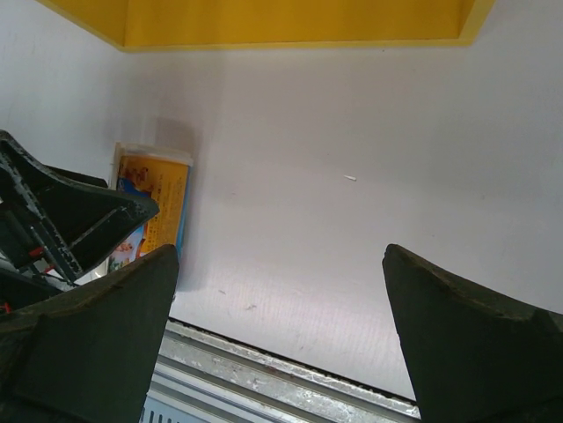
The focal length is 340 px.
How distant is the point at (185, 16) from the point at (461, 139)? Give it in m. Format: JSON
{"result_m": 0.287}
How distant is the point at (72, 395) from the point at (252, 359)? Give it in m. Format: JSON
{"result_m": 0.282}
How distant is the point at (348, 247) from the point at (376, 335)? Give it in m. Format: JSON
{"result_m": 0.081}
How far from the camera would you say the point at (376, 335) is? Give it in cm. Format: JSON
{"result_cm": 30.3}
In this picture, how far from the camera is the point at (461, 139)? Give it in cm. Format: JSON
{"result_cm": 28.2}
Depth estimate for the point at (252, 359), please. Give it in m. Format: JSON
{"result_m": 0.336}
